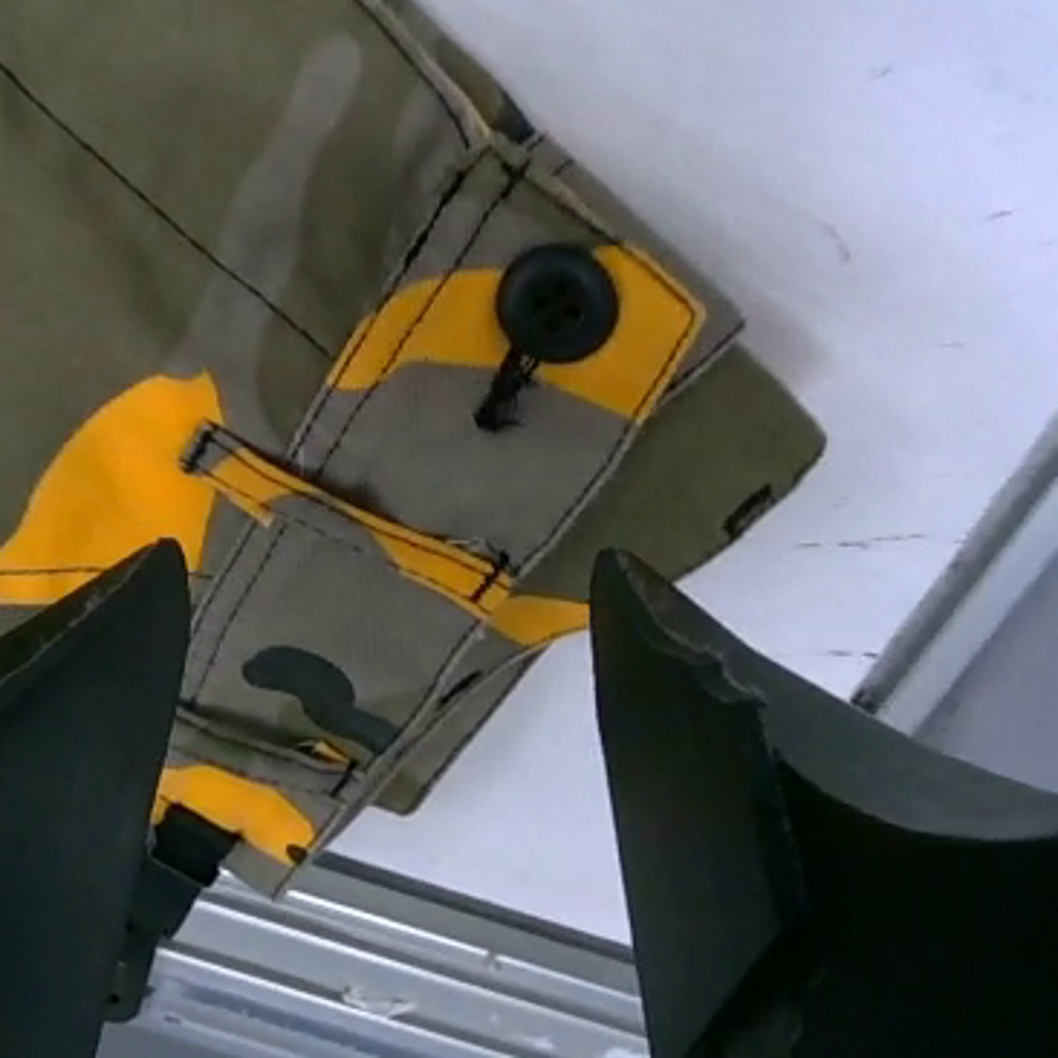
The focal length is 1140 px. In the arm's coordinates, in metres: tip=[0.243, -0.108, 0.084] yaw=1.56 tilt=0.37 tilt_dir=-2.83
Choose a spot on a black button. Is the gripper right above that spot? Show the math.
Black button: at (559, 302)
Going straight down, the gripper lands at: (433, 394)
Gap right in the picture ≈ 0.020 m
Gap up in the picture ≈ 0.019 m
Picture right, in the arm's axes = (cos(yaw), sin(yaw)) = (cos(1.56), sin(1.56)) = (0.011, 1.000)
Picture up, in the arm's axes = (-sin(yaw), cos(yaw)) = (-1.000, 0.011)
Move = gap right × picture right + gap up × picture up = 0.020 × (0.011, 1.000) + 0.019 × (-1.000, 0.011) = (-0.019, 0.020) m
New position = tip + move = (0.243, -0.108) + (-0.019, 0.020) = (0.224, -0.088) m
Distance to move = √((-0.019)² + 0.020²) = 0.028 m
Lined up (within 0.02 m)? 0.028 ≥ 0.02, so no
